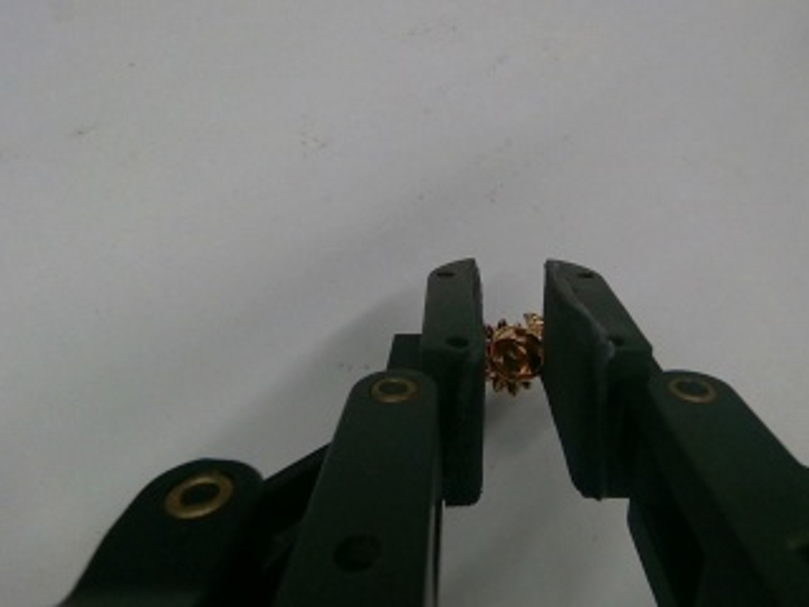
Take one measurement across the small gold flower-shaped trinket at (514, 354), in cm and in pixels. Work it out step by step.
Actual size ≈ 1.3 cm
Edge pixels: (514, 324), (514, 393)
Apparent size = 393 - 324 = 69 px
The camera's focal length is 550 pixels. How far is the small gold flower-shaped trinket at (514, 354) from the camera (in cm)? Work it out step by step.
Depth = focal length · actual size / apparent size = 550 · 1.3 / 69 = 10.4 cm
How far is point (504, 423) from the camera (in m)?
0.116
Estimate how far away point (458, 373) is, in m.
0.079
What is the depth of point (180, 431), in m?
0.113
